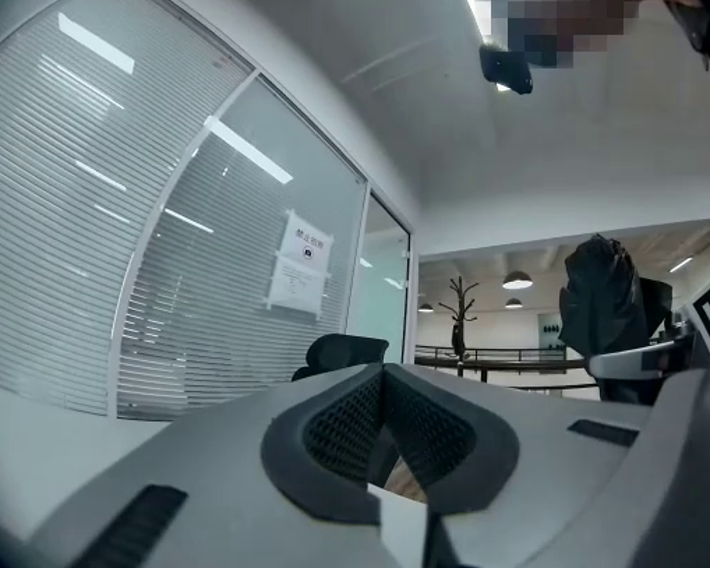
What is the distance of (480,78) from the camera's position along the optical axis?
1.180 metres

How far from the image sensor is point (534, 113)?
1279mm

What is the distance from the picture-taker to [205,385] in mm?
682

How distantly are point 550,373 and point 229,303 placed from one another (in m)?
7.336

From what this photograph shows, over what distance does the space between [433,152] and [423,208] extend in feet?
2.354

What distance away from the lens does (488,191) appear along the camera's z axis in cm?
191.6

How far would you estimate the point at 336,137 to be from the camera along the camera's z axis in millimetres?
1239

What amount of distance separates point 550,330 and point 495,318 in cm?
192.5

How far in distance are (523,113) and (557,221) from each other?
1194 millimetres

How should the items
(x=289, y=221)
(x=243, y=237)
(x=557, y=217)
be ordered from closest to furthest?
(x=243, y=237) → (x=289, y=221) → (x=557, y=217)

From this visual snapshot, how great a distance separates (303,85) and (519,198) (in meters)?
2.212

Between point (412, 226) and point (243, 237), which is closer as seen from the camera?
point (243, 237)

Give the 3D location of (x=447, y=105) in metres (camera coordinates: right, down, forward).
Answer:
(0.874, -1.772, 1.535)

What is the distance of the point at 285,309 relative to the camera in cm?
97.9

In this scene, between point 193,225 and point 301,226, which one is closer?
point 193,225

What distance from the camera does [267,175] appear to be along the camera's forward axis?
89.8 centimetres

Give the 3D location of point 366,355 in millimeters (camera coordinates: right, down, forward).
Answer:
(33, 233, 679)

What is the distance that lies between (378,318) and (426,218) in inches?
54.90

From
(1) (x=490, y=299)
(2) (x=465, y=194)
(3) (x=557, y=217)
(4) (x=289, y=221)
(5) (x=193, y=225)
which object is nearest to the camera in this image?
(5) (x=193, y=225)

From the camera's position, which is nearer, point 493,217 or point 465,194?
point 493,217

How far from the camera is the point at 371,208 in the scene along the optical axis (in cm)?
161.9

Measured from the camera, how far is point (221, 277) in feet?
2.490

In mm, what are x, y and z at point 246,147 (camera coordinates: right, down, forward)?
(-511, -602, 802)
